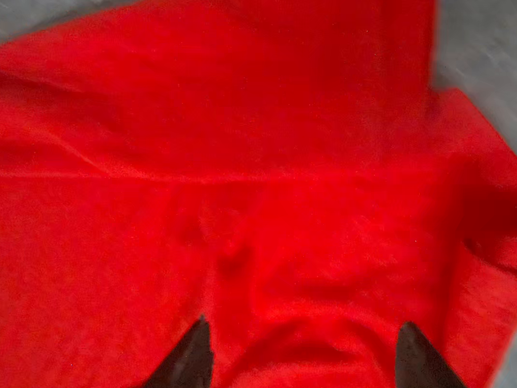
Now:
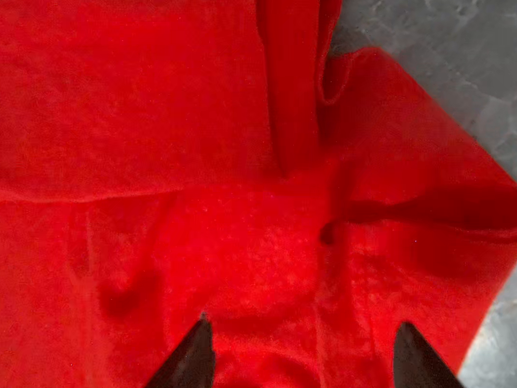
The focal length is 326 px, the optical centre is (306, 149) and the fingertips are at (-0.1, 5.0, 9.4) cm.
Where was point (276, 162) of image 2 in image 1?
[383, 163]
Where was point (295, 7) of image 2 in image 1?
[409, 55]
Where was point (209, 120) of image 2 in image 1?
[329, 127]
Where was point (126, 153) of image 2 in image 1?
[252, 147]
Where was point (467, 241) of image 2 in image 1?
[511, 237]
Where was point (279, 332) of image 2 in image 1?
[354, 299]
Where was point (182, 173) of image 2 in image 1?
[302, 164]
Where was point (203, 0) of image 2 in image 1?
[335, 40]
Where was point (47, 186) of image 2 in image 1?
[170, 167]
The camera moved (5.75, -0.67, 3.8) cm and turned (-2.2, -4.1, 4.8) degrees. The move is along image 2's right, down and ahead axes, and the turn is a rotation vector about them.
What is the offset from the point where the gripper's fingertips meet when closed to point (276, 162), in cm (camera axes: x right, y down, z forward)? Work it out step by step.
Same point in image 1: (383, 163)
Lens distortion: small
Without the rotation = (383, 163) rotated by (2.2, 4.1, -4.8) degrees = (408, 143)
Parallax in x = 408 - 276 = 132 px
Pixels from centre = 408 - 306 = 102 px
Depth = (focal length * move right - pixels from centre * move ahead) / parallax = (326 * 5.75 - 102 * 3.8) / 132 = (1874.5 - 387.6) / 132 = 1486.9 / 132 = 11.3 cm
Right of the camera = (x - centre x) * depth / focal length = (276 - 306) * 11.3 / 326 = -1.0 cm
Down from the camera = (y - centre y) * depth / focal length = (162 - 149) * 11.3 / 326 = 0.5 cm
Offset = (right, down, depth) - fingertips = (-1.0, 0.5, 11.3) - (-0.1, 5.0, 9.4) = (-0.9, -4.5, 1.9) cm
Is that point where the fingertips would close? no
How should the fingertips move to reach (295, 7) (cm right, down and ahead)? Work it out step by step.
Same point in image 1: (409, 55)
Lens distortion: small
Without the rotation = (409, 55) rotated by (2.2, 4.1, -4.8) degrees = (428, 29)
Parallax in x = 428 - 295 = 133 px
Pixels from centre = 428 - 306 = 122 px
Depth = (focal length * move right - pixels from centre * move ahead) / parallax = (326 * 5.75 - 122 * 3.8) / 133 = (1874.5 - 463.6) / 133 = 1410.9 / 133 = 10.6 cm
Right of the camera ≈ -0.3 cm
Down from the camera ≈ -4.3 cm
Offset = (right, down, depth) - fingertips = (-0.3, -4.3, 10.6) - (-0.1, 5.0, 9.4) = (-0.2, -9.3, 1.2) cm
Is that point where the fingertips would close? no
